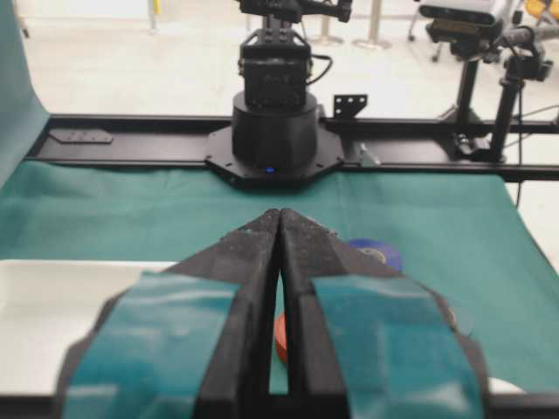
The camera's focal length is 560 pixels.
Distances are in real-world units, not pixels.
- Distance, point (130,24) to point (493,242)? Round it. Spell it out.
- four hundred twenty-one centimetres
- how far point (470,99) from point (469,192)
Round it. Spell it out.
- twenty-six centimetres
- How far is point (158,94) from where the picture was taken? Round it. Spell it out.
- three hundred five centimetres
